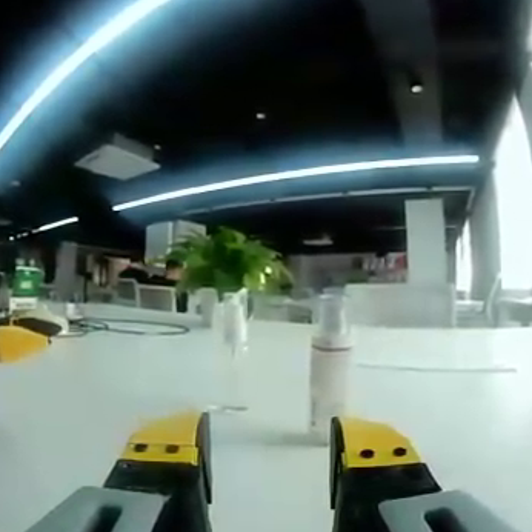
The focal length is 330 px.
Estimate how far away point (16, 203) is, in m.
4.409
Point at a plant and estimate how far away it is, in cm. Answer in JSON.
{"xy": [225, 260], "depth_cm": 93.7}
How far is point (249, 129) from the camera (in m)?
3.370
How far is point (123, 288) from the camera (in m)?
3.570
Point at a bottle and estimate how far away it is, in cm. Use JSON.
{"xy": [331, 343], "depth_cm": 25.1}
